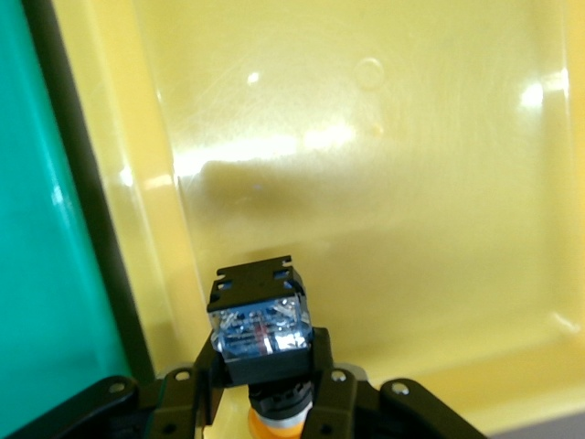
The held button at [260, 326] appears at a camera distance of 13.0 cm.
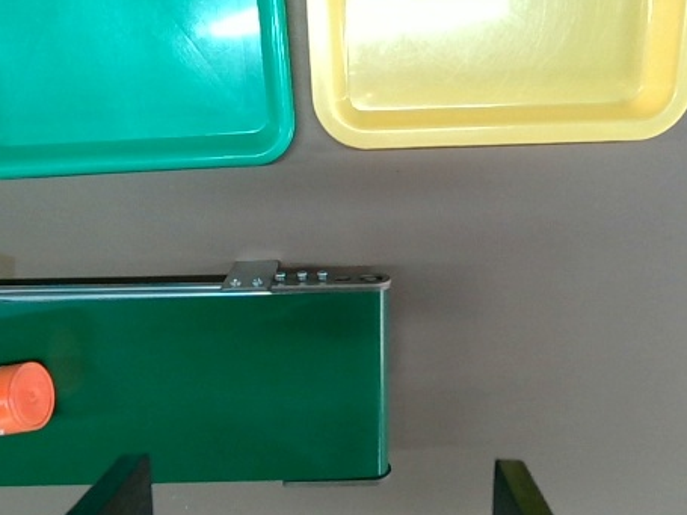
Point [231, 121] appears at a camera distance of 43.3 cm.
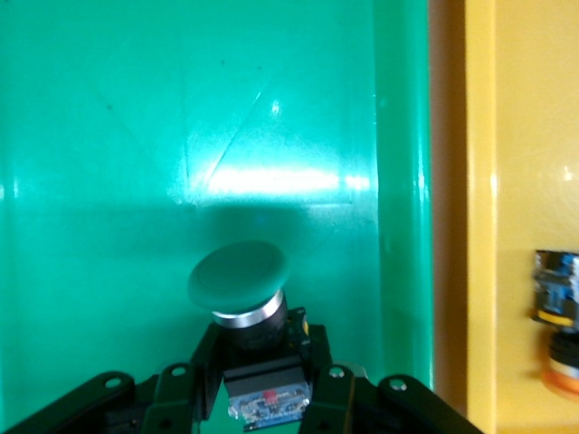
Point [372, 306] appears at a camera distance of 20.1 cm.
